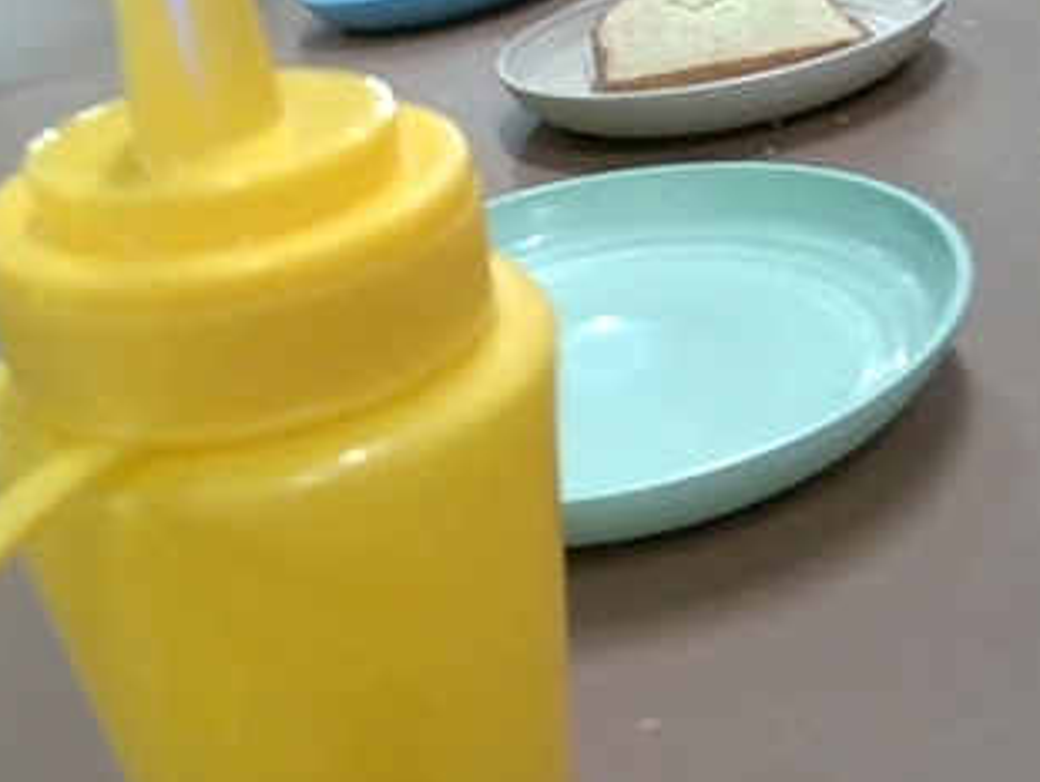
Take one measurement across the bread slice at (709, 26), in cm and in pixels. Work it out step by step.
Actual size ≈ 10.9 cm
Edge pixels: (592, 46), (837, 5)
Apparent size = √((837 - 592)² + (46 - 5)²) = 248 px
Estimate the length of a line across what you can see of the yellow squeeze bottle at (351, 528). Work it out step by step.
Actual size ≈ 3.8 cm
Edge pixels: (36, 534), (560, 525)
Apparent size = √((560 - 36)² + (534 - 525)²) = 524 px
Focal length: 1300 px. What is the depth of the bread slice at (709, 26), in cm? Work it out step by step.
Depth = focal length × actual size / apparent size = 1300 × 10.9 / 248 = 57.1 cm
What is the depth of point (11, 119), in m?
0.829
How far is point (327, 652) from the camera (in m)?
0.090
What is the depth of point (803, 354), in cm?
35.3
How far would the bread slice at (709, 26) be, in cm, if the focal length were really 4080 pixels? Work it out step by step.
Depth = focal length × actual size / apparent size = 4080 × 10.9 / 248 = 179.3 cm
